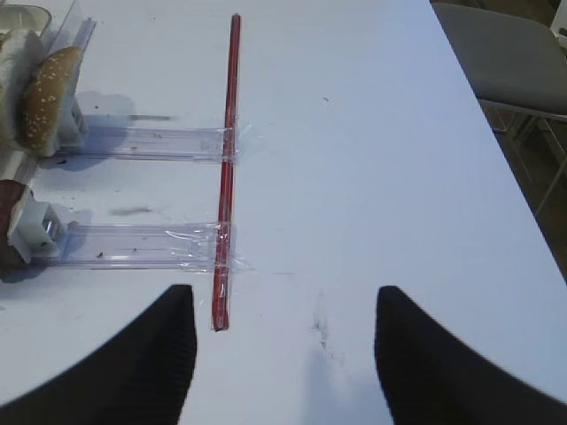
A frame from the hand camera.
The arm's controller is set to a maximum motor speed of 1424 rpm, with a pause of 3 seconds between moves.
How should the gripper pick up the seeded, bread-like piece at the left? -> Hold it by the pale block attached to it and close gently so the bread-like part isn't squashed.
Okay, how far behind the surface at (32, 110) does the surface at (90, 159) sit (millimeters)? A rough figure will do. Write numbers in words. -> Sixty-four millimetres.
Work out which of the surface at (218, 204) and the surface at (8, 320) is closer to the camera. -> The surface at (8, 320).
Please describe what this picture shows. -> A white table holds a long red strip, two clear strips and some bread-like pieces with pale blocks at the left, with dark gripper fingers at the bottom and a grey seat at the upper right.
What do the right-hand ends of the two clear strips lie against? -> They lie against the long, thin red strip on the table.
Depth of the red rod @ (229, 169) from the viewer (millimeters)? A rough figure will do. Write numbers in words. -> Three hundred sixty-three millimetres.
Depth reading at the surface at (55, 339) (millimeters)? A rough figure will do. Write numbers in words. -> Two hundred seventy-four millimetres.
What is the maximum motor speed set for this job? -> The maximum motor speed is 1424 rpm.
